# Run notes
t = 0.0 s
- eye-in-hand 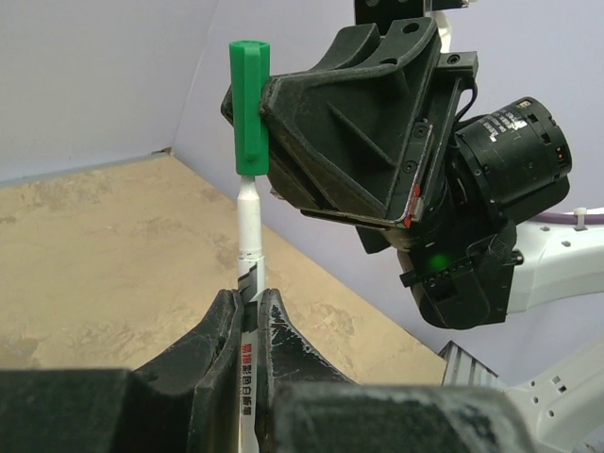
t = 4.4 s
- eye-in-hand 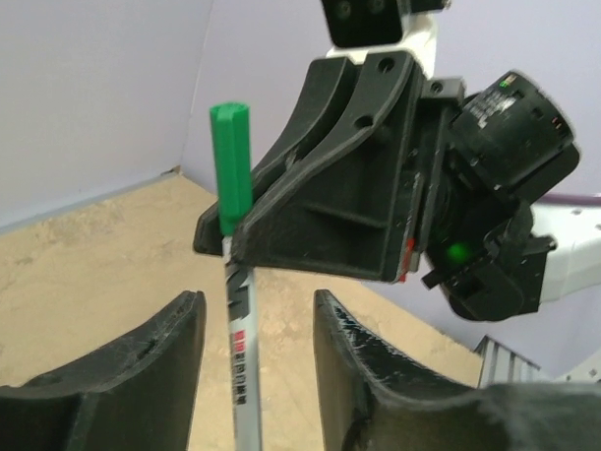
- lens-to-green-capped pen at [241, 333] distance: 14.0 centimetres.
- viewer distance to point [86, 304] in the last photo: 55.5 centimetres.
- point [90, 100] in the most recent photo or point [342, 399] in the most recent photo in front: Point [342, 399] in the most recent photo.
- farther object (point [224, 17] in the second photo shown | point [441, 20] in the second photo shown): Point [224, 17] in the second photo shown.
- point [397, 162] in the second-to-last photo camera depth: 18.0 centimetres.
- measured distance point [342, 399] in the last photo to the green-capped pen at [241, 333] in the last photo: 6.2 centimetres.
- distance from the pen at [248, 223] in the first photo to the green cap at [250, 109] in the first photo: 3.7 centimetres.
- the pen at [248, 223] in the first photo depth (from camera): 13.8 centimetres.
